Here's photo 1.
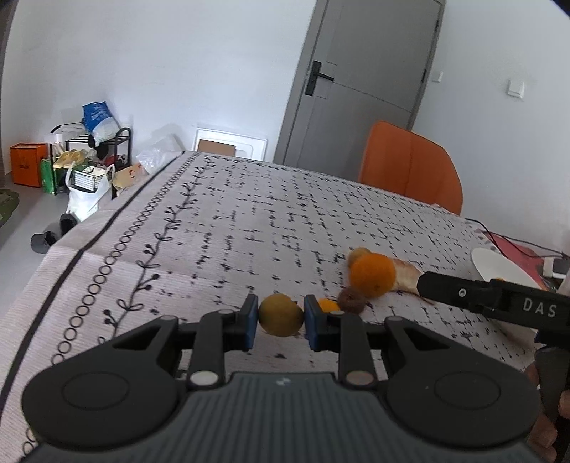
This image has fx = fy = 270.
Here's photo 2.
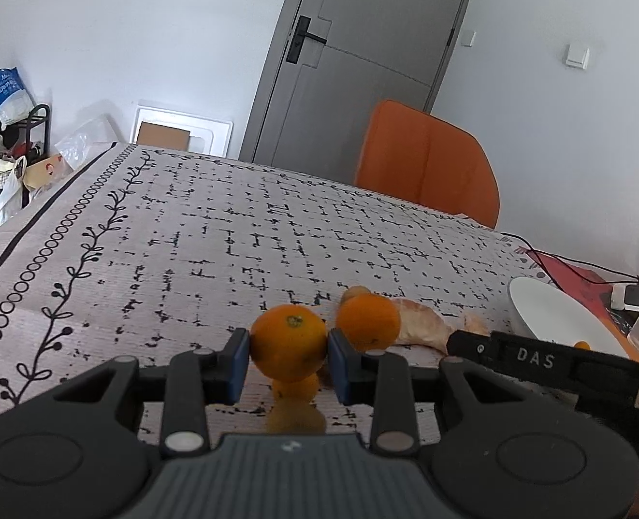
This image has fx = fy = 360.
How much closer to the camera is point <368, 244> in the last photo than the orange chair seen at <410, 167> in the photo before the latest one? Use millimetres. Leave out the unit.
440
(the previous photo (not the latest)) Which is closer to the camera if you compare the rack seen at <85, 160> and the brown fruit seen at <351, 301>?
brown fruit
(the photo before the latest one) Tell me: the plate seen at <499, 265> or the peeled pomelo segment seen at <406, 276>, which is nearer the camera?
peeled pomelo segment
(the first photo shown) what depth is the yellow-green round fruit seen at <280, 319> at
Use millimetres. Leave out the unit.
127
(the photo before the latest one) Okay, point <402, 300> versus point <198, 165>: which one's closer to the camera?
point <402, 300>
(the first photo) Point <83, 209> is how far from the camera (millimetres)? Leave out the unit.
1235
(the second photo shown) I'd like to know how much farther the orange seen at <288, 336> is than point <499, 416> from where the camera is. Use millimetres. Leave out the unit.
68
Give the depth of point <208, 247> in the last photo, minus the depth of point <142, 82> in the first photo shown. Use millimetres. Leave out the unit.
-1049
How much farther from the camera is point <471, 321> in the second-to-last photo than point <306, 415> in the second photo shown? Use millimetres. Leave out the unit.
75
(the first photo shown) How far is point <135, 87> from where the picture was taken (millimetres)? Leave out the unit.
1338
